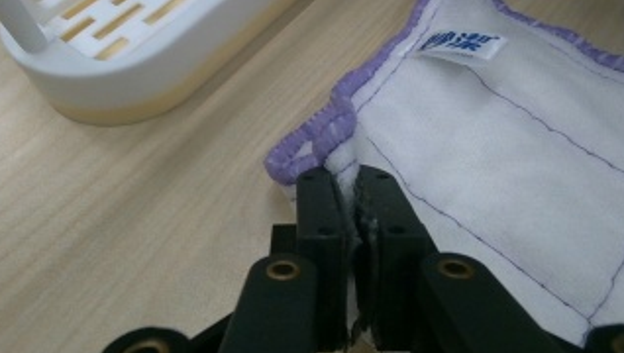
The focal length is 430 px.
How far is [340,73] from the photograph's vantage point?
0.152 meters

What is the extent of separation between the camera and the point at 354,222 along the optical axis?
0.090 m

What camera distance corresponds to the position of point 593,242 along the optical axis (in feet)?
0.324

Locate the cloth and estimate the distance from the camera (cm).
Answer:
[542,153], 11.4 cm

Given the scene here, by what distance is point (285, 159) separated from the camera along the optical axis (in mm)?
118

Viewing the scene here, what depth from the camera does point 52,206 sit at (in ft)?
0.415

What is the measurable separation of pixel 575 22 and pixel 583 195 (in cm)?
9.6

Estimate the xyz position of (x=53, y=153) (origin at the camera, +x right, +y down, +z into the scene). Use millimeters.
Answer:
(-84, -7, 136)

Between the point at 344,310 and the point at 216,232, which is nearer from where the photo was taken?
the point at 344,310

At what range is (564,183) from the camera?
0.352 ft

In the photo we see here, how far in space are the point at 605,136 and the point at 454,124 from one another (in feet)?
0.139

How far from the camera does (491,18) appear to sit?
161mm

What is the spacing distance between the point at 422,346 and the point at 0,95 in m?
0.162

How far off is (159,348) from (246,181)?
78 mm

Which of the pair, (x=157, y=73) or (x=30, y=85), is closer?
(x=157, y=73)

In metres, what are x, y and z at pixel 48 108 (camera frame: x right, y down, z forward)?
(-0.092, -0.024, 0.145)

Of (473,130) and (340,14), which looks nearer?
(473,130)

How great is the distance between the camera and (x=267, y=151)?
5.29 inches

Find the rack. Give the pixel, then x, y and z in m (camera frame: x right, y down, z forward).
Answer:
[148, 18], at (-0.059, -0.057, 0.150)
